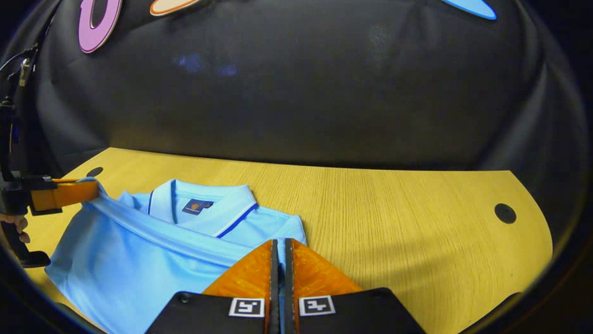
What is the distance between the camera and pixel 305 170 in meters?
0.360

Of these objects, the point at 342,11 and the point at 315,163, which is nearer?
the point at 342,11

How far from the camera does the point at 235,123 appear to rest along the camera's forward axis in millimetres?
337

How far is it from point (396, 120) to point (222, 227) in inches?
12.48

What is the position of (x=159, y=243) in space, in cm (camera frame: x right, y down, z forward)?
(-15.9, 10.8, 18.5)

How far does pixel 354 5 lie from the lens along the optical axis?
195 mm

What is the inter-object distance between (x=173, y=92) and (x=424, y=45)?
17.40 inches

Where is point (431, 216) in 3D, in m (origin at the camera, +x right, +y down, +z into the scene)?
(0.192, 0.083, 0.237)

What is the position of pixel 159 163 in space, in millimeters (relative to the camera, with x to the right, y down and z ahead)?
(-305, -4, 382)

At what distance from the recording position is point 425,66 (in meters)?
0.234

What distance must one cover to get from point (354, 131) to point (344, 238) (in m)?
0.193

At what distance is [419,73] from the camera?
244mm

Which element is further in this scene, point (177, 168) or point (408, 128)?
point (177, 168)

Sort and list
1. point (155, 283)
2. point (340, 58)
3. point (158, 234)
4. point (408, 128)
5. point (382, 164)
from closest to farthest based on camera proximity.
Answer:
1. point (155, 283)
2. point (158, 234)
3. point (340, 58)
4. point (408, 128)
5. point (382, 164)

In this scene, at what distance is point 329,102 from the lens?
29.7 centimetres

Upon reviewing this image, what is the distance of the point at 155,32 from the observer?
0.219 m

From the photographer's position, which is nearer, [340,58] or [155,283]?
[155,283]

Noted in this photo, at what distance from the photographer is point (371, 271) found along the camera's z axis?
0.584 feet

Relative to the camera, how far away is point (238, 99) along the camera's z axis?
1.010 feet

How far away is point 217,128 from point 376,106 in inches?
10.98

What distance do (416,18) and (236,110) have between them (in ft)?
1.152

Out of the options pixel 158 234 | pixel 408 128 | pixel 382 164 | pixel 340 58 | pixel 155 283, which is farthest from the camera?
pixel 382 164

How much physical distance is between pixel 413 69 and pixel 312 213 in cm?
28.6
